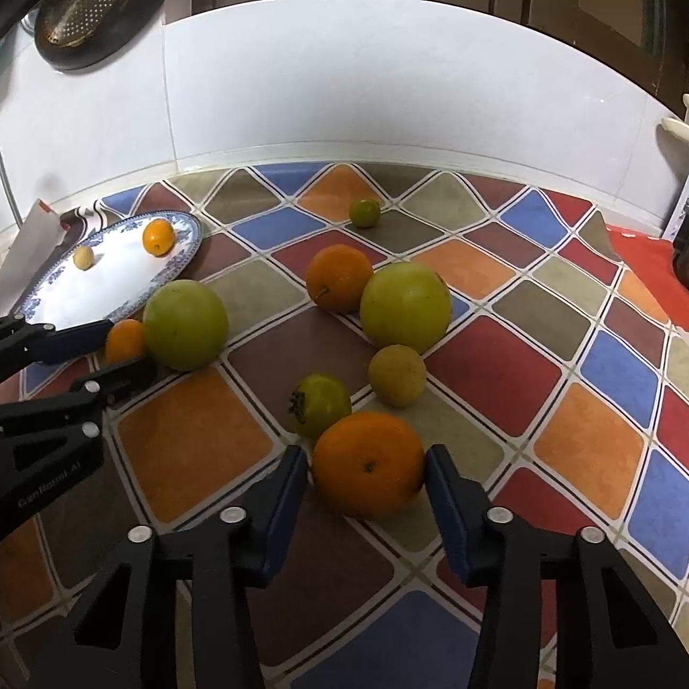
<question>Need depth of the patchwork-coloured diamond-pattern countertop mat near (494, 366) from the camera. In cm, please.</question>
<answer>17.9 cm</answer>
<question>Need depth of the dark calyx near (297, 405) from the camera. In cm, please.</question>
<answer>13.2 cm</answer>
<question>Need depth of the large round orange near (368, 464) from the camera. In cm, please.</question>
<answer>10.4 cm</answer>
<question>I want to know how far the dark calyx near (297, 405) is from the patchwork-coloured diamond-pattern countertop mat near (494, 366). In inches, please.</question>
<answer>4.5 in</answer>
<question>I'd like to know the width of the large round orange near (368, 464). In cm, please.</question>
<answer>3.9 cm</answer>
